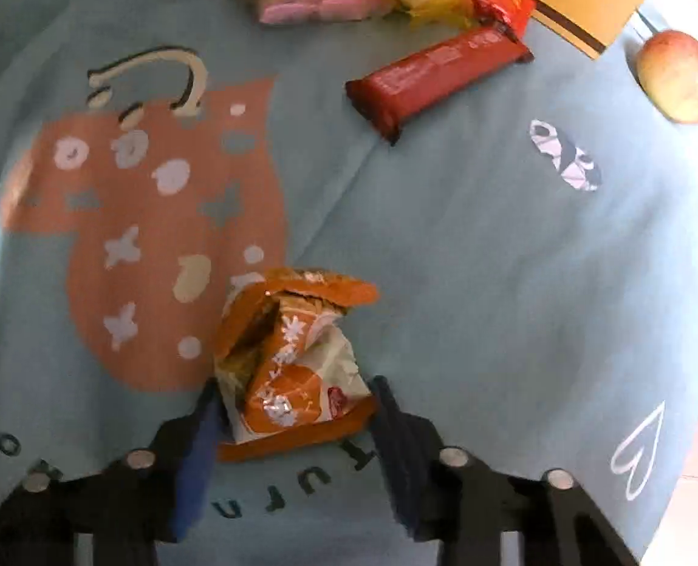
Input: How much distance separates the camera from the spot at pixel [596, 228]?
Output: 155 mm.
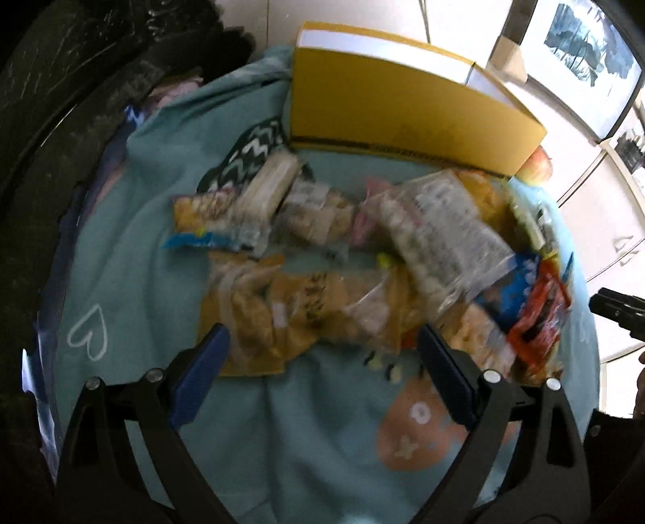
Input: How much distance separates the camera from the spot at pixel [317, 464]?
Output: 121 mm.
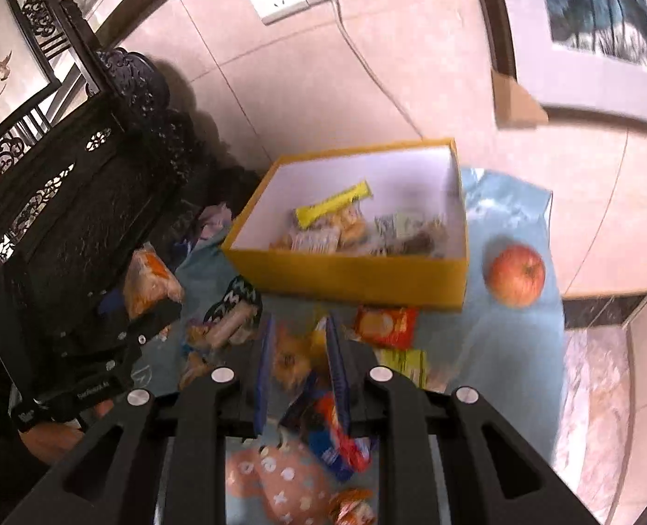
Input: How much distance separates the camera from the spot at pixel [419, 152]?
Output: 407 mm.
